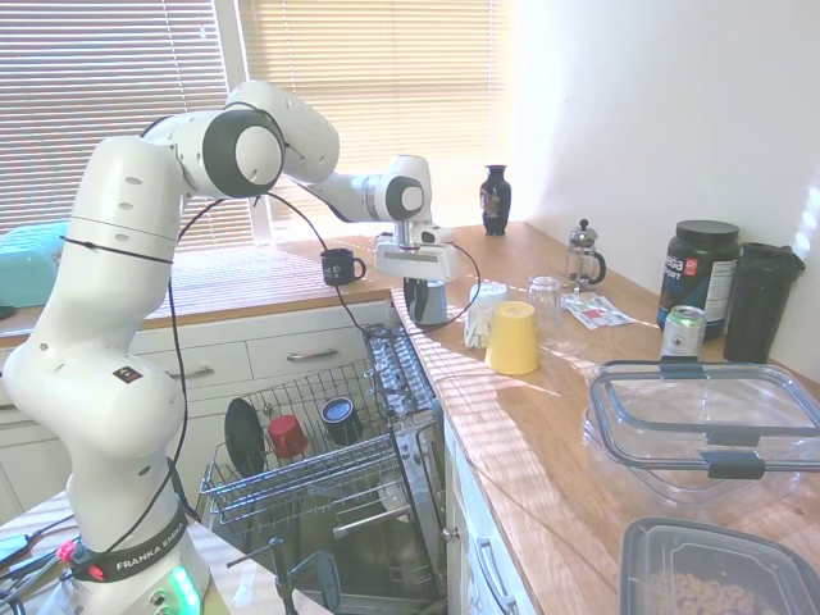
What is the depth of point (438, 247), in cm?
101.1
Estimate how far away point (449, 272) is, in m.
1.021
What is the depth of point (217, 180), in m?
0.587
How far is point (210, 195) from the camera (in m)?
0.634
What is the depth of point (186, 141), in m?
0.590
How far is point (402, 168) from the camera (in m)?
0.973
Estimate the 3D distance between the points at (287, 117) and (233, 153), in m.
0.147
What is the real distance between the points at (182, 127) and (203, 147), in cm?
5.3
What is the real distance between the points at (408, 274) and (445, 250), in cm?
11.3
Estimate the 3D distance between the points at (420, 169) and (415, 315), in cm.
31.5
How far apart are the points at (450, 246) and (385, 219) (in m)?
0.157
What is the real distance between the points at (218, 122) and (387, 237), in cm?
56.9
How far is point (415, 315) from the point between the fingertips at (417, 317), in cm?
1.4
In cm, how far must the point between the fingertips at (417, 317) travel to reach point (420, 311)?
1.7
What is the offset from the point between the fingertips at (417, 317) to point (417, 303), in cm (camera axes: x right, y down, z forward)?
0.0, -3.1, -2.4
